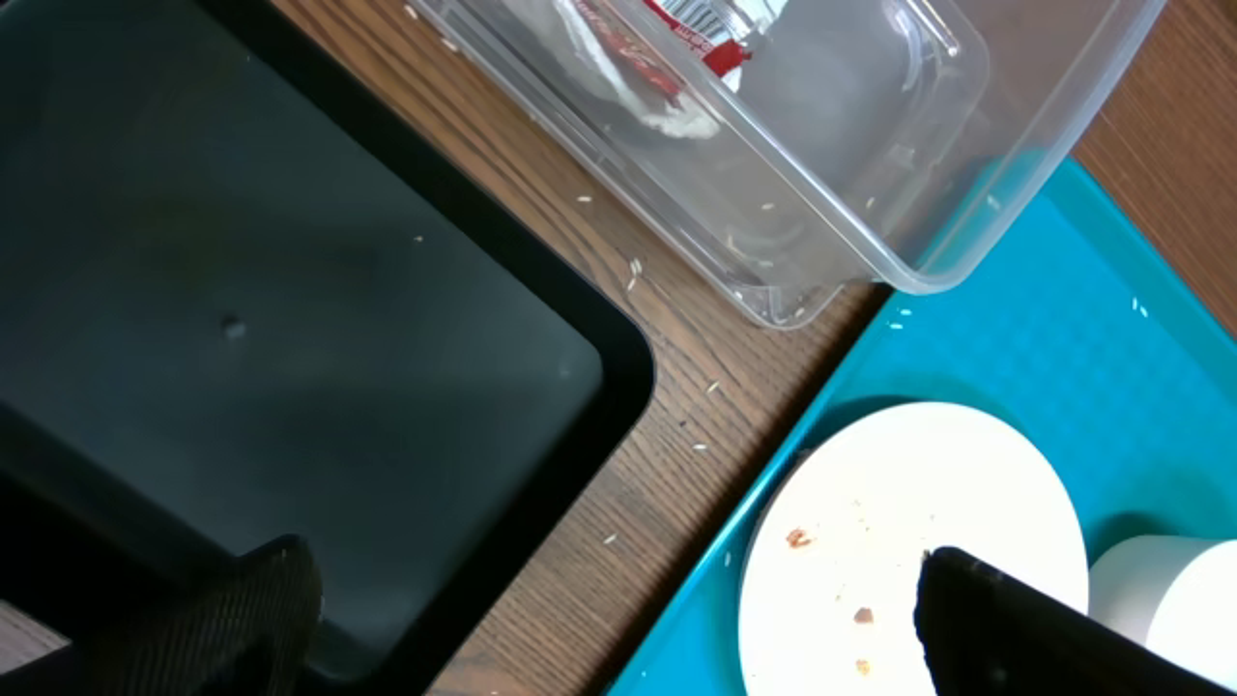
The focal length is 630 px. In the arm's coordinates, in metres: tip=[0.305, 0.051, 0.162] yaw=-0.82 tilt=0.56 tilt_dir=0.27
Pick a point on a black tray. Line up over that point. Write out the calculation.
Black tray: pixel (316, 360)
Spot straight below the gripper: (503, 443)
Offset right in the image ≈ -0.071 m
Offset up in the image ≈ 0.032 m
Image right, in the arm's axes = (cos(yaw), sin(yaw)) = (cos(-0.82), sin(-0.82)) = (0.682, -0.731)
Image up, in the arm's axes = (-sin(yaw), cos(yaw)) = (0.731, 0.682)
Move = offset right * image right + offset up * image up = -0.071 * (0.682, -0.731) + 0.032 * (0.731, 0.682) = (-0.025, 0.074) m
Target = tip + move = (0.305, 0.051) + (-0.025, 0.074) = (0.280, 0.125) m
Distance to move = sqrt((-0.025)^2 + 0.074^2) = 0.078 m
Lined up before the move (within 0.02 m)? 0.078 >= 0.02, so no
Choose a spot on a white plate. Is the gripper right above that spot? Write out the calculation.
White plate: pixel (930, 480)
Spot straight below the gripper: (503, 443)
Offset right in the image ≈ 0.201 m
Offset up in the image ≈ -0.021 m
Image right, in the arm's axes = (cos(yaw), sin(yaw)) = (cos(-0.82), sin(-0.82)) = (0.682, -0.731)
Image up, in the arm's axes = (-sin(yaw), cos(yaw)) = (0.731, 0.682)
Move = offset right * image right + offset up * image up = 0.201 * (0.682, -0.731) + (-0.021) * (0.731, 0.682) = (0.122, -0.161) m
Target = tip + move = (0.305, 0.051) + (0.122, -0.161) = (0.427, -0.110) m
Distance to move = sqrt(0.122^2 + (-0.161)^2) = 0.202 m
Lined up (within 0.02 m)? 0.202 >= 0.02, so no
